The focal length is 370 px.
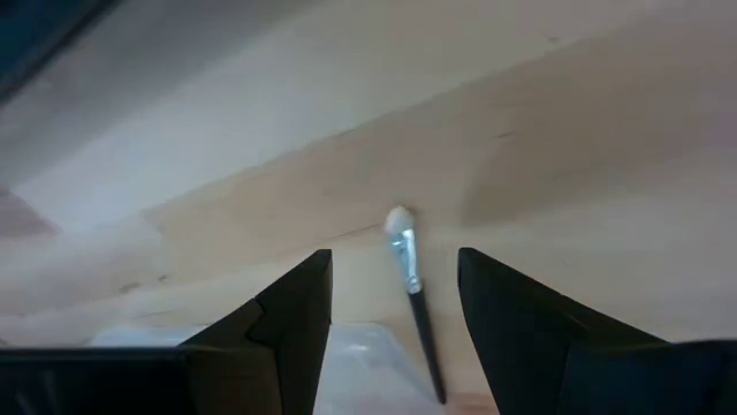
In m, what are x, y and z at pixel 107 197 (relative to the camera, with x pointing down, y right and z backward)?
(-0.003, -0.106, -0.152)

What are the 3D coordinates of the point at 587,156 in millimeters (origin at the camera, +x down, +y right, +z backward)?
(-12, 53, -90)

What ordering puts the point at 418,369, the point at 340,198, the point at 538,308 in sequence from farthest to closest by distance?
the point at 418,369, the point at 340,198, the point at 538,308

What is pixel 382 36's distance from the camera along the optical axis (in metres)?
0.08

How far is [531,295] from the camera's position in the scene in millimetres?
75

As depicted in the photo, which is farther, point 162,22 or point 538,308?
point 162,22

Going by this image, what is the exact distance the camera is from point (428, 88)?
88 millimetres

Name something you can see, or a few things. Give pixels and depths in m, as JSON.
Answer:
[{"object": "dark-handled brush", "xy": [413, 296], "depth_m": 0.147}]

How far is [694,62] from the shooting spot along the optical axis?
0.07 m

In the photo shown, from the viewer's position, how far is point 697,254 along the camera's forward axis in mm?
102

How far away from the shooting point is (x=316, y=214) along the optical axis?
129 mm

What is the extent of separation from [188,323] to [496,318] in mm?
203

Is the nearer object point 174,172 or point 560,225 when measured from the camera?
point 560,225

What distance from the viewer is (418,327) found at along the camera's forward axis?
16.2cm

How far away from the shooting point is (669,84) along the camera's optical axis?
7.5cm

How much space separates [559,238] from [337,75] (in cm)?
7.8

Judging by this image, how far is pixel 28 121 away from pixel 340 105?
0.12 metres

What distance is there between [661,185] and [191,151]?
0.13 meters
